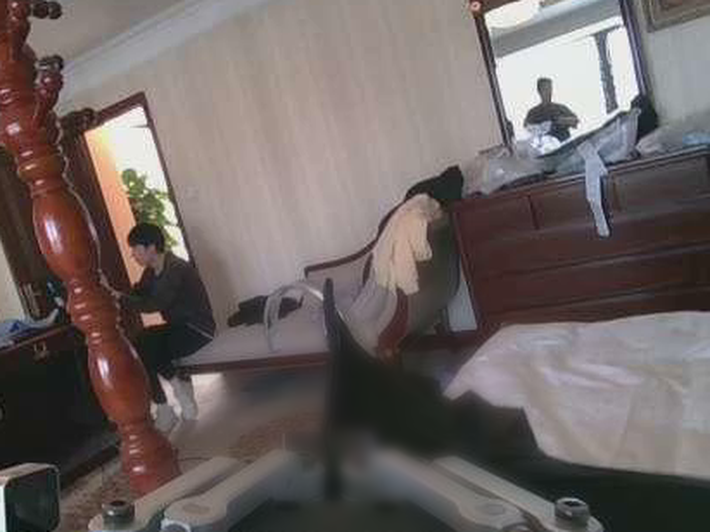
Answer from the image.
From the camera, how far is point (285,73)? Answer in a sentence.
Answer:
The distance between the camera and point (285,73) comes out to 4.23 m.
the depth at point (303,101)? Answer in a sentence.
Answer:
The image puts point (303,101) at a depth of 4.21 m.
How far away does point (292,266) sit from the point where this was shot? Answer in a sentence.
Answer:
The z-distance from the camera to point (292,266) is 4.55 m.
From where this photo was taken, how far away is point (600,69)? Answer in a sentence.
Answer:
The camera sees point (600,69) at a depth of 3.40 m.
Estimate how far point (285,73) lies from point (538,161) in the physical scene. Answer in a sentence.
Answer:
The Euclidean distance from point (538,161) to point (285,73) measures 1.75 m.
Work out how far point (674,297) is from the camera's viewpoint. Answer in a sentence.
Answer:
The distance between the camera and point (674,297) comes out to 3.08 m.
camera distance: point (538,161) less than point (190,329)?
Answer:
yes
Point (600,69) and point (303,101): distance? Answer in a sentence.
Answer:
Going straight from point (600,69) to point (303,101) covers 1.71 m.
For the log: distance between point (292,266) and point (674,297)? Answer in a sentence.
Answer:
The real-world distance between point (292,266) and point (674,297) is approximately 2.33 m.
